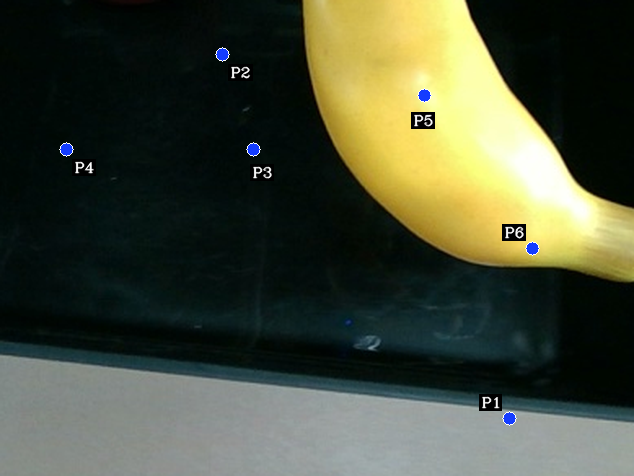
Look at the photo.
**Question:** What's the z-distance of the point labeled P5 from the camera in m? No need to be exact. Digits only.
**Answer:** 0.12

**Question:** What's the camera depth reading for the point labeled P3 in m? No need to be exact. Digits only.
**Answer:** 0.30

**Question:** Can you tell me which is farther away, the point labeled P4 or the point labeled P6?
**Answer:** point labeled P4

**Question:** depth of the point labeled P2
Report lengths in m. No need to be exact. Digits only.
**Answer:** 0.31

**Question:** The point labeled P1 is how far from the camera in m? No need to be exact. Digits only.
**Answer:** 0.27

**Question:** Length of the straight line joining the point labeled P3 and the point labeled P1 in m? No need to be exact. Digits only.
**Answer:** 0.17

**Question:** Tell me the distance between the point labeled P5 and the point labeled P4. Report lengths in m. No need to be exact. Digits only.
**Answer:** 0.23

